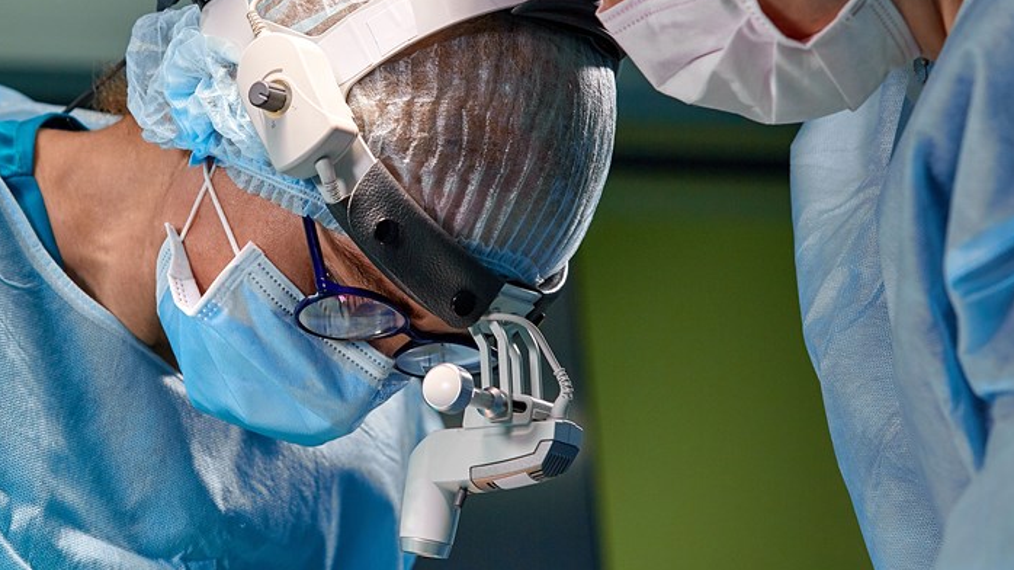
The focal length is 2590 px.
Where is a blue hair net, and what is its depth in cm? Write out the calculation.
Location: (423, 101)
Opposite edges: (151, 13), (605, 163)
Size in the image = √((605 − 151)² + (163 − 13)²) = 478 px
Physical size ≈ 26.1 cm
Depth = focal length × physical size ÷ size in the image = 2590 × 26.1 ÷ 478 = 141.4 cm
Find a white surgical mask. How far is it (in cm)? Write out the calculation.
Location: (753, 48)
Opposite edges: (602, 23), (913, 58)
Size in the image = √((913 − 602)² + (58 − 23)²) = 313 px
Physical size ≈ 14.6 cm
Depth = focal length × physical size ÷ size in the image = 2590 × 14.6 ÷ 313 = 120.8 cm
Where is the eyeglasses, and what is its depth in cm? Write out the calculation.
Location: (374, 320)
Opposite edges: (317, 290), (475, 367)
Size in the image = √((475 − 317)² + (367 − 290)²) = 176 px
Physical size ≈ 10.0 cm
Depth = focal length × physical size ÷ size in the image = 2590 × 10.0 ÷ 176 = 147.2 cm
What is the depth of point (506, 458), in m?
1.410
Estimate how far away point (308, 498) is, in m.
1.595
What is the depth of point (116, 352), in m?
1.529
